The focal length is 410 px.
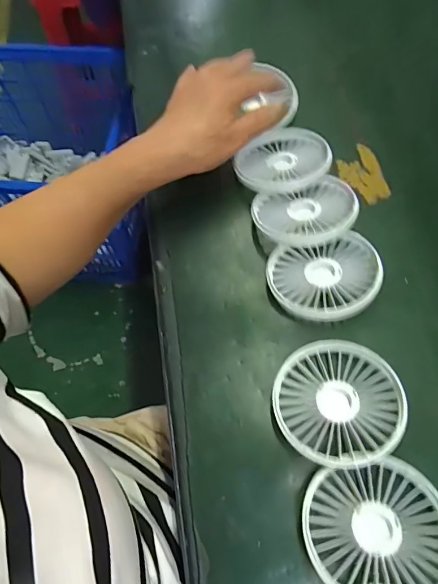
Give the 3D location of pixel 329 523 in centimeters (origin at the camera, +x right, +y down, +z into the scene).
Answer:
(7.0, 14.6, 24.6)

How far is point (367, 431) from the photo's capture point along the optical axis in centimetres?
26.9

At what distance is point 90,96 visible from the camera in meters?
1.182

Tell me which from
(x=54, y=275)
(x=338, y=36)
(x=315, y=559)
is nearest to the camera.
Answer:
(x=315, y=559)

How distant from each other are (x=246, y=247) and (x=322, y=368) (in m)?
0.125

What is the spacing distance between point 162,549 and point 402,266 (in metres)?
0.297

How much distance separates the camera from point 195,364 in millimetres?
311

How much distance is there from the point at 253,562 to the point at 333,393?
122mm

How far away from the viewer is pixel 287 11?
611 millimetres

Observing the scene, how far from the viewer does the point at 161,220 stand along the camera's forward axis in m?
0.402

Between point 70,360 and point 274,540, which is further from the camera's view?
point 70,360

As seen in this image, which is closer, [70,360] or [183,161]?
[183,161]

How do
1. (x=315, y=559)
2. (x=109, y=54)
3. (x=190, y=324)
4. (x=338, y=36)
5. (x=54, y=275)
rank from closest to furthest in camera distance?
(x=315, y=559) → (x=190, y=324) → (x=54, y=275) → (x=338, y=36) → (x=109, y=54)

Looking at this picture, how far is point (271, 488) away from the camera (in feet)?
0.866

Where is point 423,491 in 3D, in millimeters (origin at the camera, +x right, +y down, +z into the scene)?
(132, 129, 253)

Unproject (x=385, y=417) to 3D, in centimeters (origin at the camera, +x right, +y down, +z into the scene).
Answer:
(11.5, 8.7, 27.3)

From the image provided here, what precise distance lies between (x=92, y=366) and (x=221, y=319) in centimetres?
84.9

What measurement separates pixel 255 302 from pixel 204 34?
399mm

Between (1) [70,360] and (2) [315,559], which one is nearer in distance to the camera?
(2) [315,559]

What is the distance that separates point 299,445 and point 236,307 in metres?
0.115

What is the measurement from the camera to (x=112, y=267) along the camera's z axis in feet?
3.810

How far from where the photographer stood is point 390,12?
1.836 ft

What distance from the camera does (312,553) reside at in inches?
9.32
